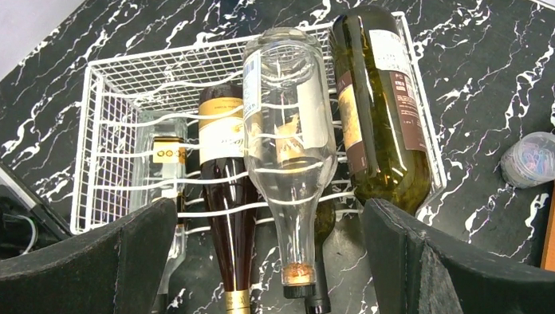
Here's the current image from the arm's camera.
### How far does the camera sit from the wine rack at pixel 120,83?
18.0 inches.

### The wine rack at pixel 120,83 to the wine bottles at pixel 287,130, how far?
10.5 inches.

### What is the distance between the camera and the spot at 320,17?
22.6 inches.

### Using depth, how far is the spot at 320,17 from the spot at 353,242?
14.5 inches.

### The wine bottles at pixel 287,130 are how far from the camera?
12.5 inches.

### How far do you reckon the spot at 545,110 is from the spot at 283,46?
15.4 inches.

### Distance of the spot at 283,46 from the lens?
13.4 inches.

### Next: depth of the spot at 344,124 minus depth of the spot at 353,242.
-4.3 inches.

